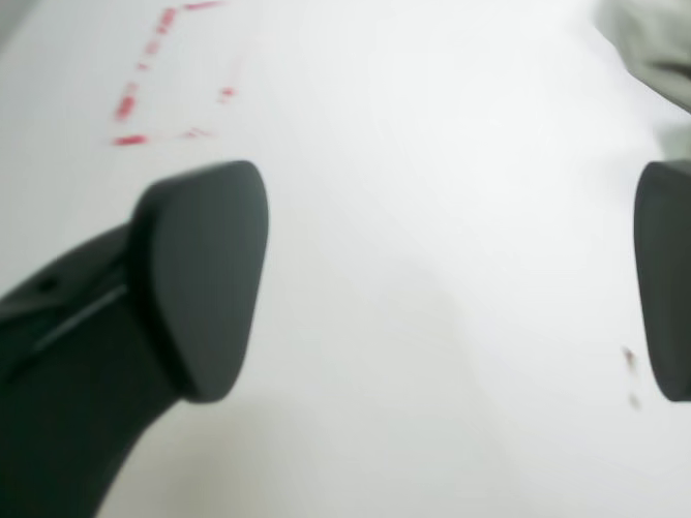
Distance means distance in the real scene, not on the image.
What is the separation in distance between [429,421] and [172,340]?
0.506 feet

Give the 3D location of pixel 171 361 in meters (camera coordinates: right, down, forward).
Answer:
(-0.024, 0.014, 0.088)

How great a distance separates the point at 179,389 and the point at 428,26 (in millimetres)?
332

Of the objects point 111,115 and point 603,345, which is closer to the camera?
point 603,345

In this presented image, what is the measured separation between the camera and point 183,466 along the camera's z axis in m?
0.251

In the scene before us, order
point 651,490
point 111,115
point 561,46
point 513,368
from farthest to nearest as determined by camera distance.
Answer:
point 111,115
point 561,46
point 513,368
point 651,490

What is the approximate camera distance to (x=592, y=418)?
19.4cm

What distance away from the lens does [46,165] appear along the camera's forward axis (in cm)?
41.0

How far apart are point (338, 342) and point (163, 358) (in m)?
0.170

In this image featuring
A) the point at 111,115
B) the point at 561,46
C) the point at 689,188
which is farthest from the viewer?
the point at 111,115

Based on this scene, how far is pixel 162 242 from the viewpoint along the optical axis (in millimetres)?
82

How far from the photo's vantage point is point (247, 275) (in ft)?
0.347

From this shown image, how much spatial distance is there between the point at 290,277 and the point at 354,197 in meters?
0.053

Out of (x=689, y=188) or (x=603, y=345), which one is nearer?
(x=689, y=188)

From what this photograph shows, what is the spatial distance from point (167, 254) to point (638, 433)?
0.569 ft

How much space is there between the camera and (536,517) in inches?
7.29

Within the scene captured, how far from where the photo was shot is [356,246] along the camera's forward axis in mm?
281

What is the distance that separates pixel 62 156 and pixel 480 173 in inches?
11.10

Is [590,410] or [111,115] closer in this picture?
[590,410]

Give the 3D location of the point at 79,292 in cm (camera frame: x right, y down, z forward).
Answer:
(-3.1, 0.4, 7.7)

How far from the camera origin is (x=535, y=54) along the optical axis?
310 mm

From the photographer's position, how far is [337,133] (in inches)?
13.10

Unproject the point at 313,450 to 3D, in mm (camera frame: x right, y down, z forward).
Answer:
(-11, 75, 232)
